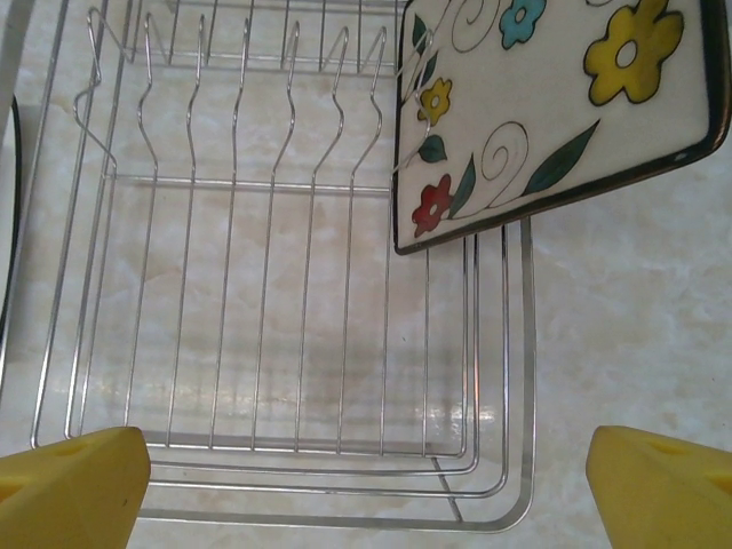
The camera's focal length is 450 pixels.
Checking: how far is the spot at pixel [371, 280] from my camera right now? approximately 358 mm
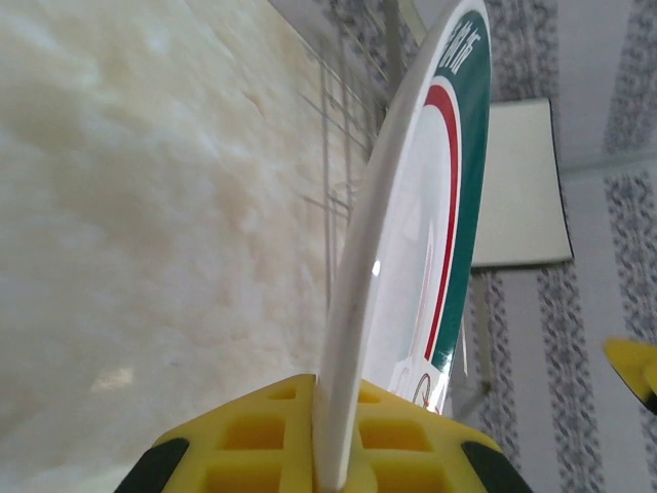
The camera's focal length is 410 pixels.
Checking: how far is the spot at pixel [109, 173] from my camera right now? approximately 221 mm
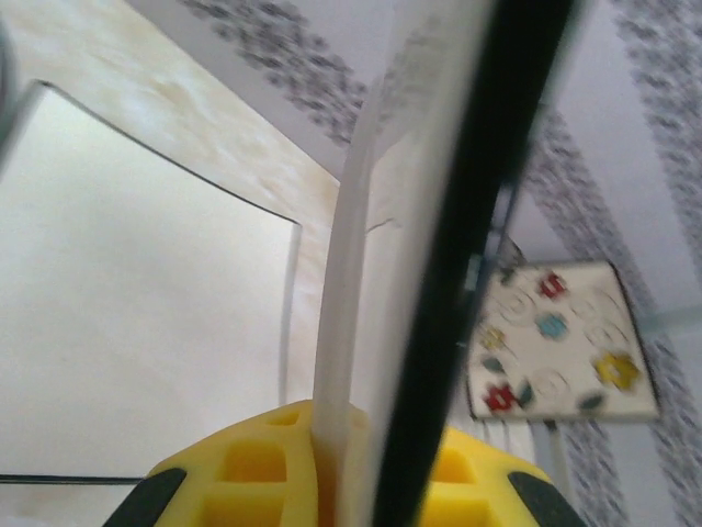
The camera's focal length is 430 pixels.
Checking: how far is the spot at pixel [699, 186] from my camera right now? approximately 498 mm
